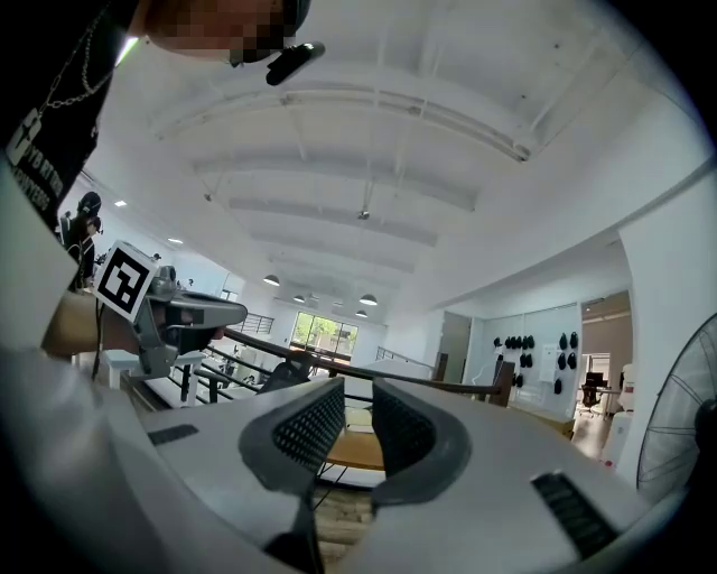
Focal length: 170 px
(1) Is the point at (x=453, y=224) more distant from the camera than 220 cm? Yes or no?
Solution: yes
